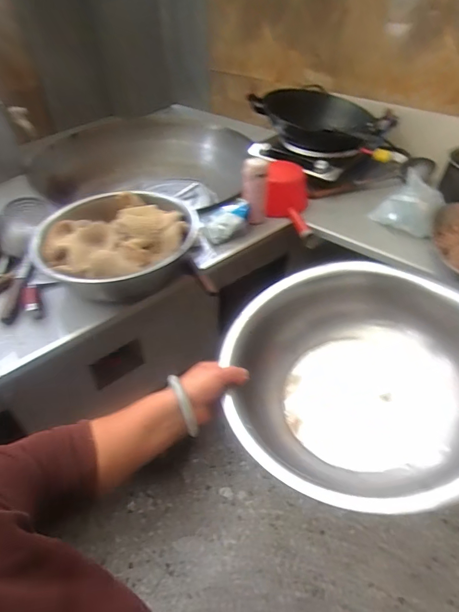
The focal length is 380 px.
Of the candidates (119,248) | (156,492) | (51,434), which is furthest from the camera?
(156,492)

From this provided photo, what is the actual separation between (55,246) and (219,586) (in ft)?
3.494

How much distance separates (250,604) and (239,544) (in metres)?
0.152

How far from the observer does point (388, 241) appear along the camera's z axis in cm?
112.1

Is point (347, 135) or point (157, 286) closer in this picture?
point (157, 286)

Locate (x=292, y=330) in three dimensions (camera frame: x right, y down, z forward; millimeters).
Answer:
(99, 39, 602)

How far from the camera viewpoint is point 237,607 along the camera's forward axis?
42.68 inches

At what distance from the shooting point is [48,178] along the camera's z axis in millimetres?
1620

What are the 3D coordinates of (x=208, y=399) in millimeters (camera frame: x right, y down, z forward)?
(-26, 112, 453)

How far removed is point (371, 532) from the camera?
121.2 centimetres

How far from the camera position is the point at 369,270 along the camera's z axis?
581 mm

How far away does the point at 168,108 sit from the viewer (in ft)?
6.333

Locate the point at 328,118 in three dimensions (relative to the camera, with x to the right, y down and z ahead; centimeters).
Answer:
(35.0, -66.1, 133.3)

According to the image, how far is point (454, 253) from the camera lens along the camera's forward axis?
0.956 m

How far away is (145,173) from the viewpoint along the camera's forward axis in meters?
1.733

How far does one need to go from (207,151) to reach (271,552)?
5.022 ft

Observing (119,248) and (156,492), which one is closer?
(119,248)

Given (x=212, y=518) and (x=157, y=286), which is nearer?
(x=157, y=286)

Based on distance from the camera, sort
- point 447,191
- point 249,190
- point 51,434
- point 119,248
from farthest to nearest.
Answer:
1. point 447,191
2. point 249,190
3. point 119,248
4. point 51,434

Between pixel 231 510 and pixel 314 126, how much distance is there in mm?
1358

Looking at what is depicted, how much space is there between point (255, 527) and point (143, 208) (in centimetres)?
104.8

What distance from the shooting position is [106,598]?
0.275 m

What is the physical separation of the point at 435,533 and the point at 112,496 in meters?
1.070
